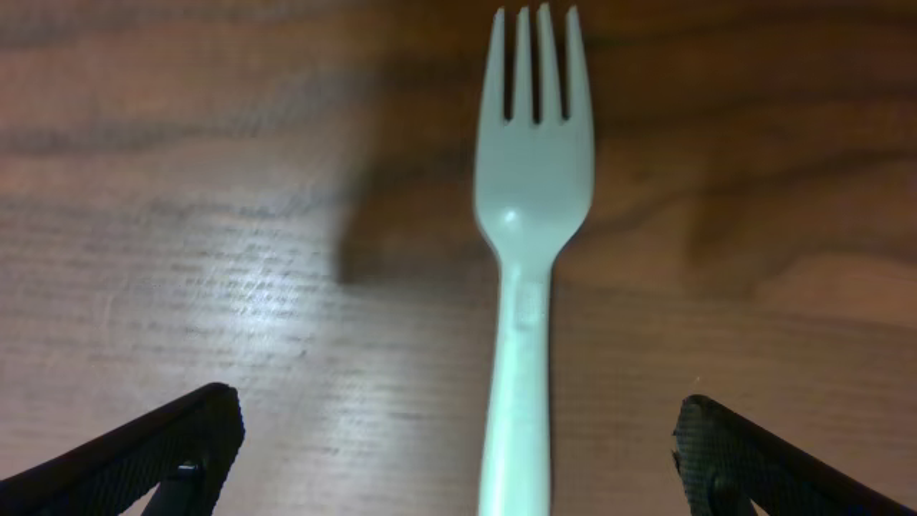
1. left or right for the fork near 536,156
right
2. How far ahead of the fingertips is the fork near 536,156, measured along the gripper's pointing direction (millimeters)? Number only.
29
